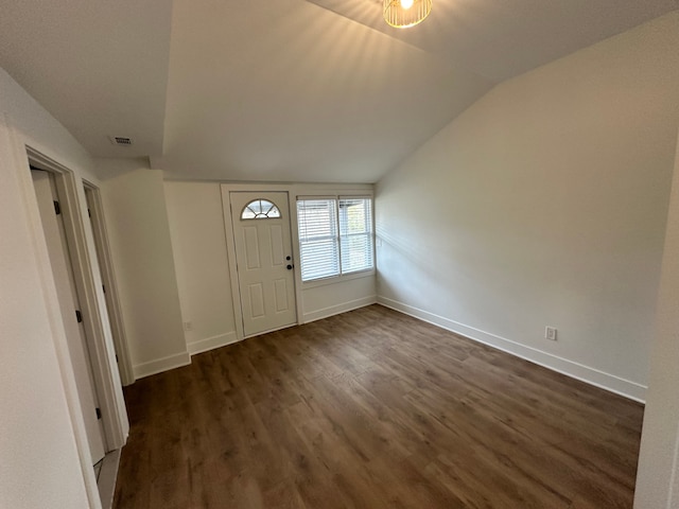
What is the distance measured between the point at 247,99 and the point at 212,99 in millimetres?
262

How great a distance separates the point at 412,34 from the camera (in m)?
1.95

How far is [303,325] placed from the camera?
411 centimetres

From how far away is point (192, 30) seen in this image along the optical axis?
161 centimetres

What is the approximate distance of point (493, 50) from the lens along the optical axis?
2184 millimetres

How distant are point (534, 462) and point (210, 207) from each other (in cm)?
374

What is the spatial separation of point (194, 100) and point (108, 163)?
1.22m

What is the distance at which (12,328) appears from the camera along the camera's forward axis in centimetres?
87

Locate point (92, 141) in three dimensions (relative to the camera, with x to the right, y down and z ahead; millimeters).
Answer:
(-1870, -857, 2104)

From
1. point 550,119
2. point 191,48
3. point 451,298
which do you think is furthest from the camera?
point 451,298

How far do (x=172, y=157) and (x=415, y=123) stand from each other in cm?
262

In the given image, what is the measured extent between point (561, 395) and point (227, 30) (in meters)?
3.69

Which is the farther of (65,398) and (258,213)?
(258,213)

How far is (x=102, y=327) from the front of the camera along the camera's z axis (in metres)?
1.93

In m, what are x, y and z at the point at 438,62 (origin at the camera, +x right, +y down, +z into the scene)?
(0.84, -1.62, 2.34)

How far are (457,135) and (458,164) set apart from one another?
1.11 ft

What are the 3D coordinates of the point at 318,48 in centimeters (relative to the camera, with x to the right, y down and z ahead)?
(-15, -147, 198)

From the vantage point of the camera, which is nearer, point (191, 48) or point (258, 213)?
point (191, 48)

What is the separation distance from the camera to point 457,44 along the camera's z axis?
2064 millimetres

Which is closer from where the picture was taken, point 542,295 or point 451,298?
point 542,295

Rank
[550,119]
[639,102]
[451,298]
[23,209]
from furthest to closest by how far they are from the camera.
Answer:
[451,298] > [550,119] > [639,102] > [23,209]

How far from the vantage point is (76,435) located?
1.23 meters

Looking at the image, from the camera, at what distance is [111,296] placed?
2.62 meters
